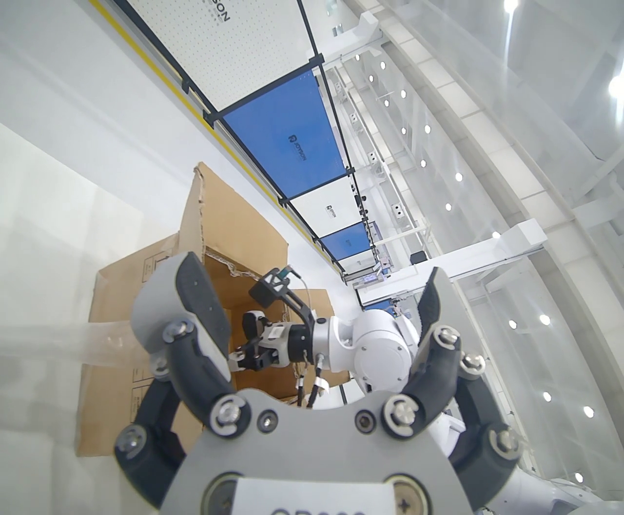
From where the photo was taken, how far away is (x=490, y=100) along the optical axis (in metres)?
4.721

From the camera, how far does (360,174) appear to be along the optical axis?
694.1cm

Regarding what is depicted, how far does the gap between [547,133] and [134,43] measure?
608.2 cm

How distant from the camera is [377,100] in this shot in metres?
7.261

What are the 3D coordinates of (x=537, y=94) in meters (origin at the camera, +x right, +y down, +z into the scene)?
(3.957, -2.937, 3.764)

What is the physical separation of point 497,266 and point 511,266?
87.3 centimetres

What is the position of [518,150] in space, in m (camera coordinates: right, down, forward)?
(4.247, -2.248, 4.637)

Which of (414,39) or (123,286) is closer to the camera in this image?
(123,286)

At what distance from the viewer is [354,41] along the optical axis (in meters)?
5.867

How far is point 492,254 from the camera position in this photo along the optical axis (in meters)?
4.884

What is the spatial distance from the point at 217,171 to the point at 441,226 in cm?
627.1

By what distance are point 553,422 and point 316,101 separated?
8074mm

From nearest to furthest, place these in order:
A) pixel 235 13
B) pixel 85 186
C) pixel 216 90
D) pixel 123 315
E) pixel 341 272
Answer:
pixel 123 315 → pixel 85 186 → pixel 235 13 → pixel 216 90 → pixel 341 272

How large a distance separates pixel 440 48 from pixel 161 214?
7259mm

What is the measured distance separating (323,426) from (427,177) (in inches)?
312.54

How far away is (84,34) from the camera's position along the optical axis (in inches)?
41.85

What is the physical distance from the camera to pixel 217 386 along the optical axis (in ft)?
0.233

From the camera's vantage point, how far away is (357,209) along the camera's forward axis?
12.616 ft

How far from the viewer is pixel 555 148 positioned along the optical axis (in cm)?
391.6

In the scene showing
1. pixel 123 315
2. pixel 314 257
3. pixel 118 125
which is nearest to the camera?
pixel 123 315

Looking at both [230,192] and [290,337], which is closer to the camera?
[290,337]

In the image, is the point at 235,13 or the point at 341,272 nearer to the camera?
the point at 235,13

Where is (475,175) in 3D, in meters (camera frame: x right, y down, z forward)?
(3.732, -1.934, 5.377)
